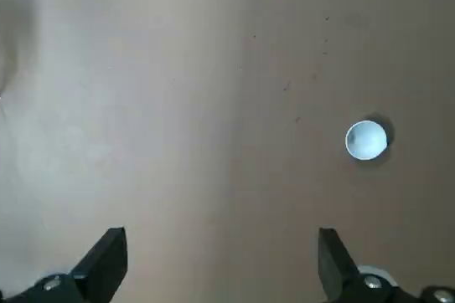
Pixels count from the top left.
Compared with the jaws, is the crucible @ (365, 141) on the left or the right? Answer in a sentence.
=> To grasp the crucible @ (365, 141), the jaws have to slide right.
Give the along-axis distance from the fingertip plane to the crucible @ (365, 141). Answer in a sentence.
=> The approach-axis offset between the TCP and the crucible @ (365, 141) is 389 mm.
